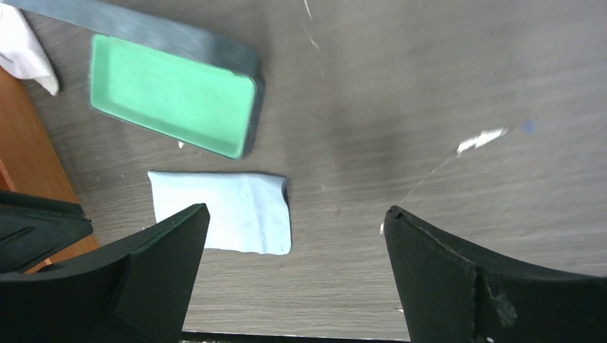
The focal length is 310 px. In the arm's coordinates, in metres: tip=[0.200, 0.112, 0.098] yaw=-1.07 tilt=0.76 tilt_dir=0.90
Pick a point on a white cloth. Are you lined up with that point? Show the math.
White cloth: pixel (23, 60)
Spot straight below the gripper: (338, 177)
Error right in the picture ≈ -0.307 m
Error up in the picture ≈ 0.102 m
Picture right, in the arm's axes = (cos(yaw), sin(yaw)) = (cos(-1.07), sin(-1.07)) = (0.480, -0.877)
Picture up, in the arm's axes = (-sin(yaw), cos(yaw)) = (0.877, 0.480)
Move = error right · picture right + error up · picture up = -0.307 · (0.480, -0.877) + 0.102 · (0.877, 0.480) = (-0.058, 0.318) m
Goal = tip + move = (0.200, 0.112) + (-0.058, 0.318) = (0.142, 0.430) m
Distance to move = √((-0.058)² + 0.318²) = 0.323 m
Lined up (within 0.02 m)? 0.323 ≥ 0.02, so no
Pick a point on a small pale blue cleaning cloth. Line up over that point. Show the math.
Small pale blue cleaning cloth: pixel (243, 198)
Spot straight below the gripper: (338, 177)
Error right in the picture ≈ -0.080 m
Error up in the picture ≈ -0.023 m
Picture right, in the arm's axes = (cos(yaw), sin(yaw)) = (cos(-1.07), sin(-1.07)) = (0.480, -0.877)
Picture up, in the arm's axes = (-sin(yaw), cos(yaw)) = (0.877, 0.480)
Move = error right · picture right + error up · picture up = -0.080 · (0.480, -0.877) + (-0.023) · (0.877, 0.480) = (-0.059, 0.059) m
Goal = tip + move = (0.200, 0.112) + (-0.059, 0.059) = (0.141, 0.171) m
Distance to move = √((-0.059)² + 0.059²) = 0.083 m
Lined up before moving (within 0.02 m)? 0.083 ≥ 0.02, so no
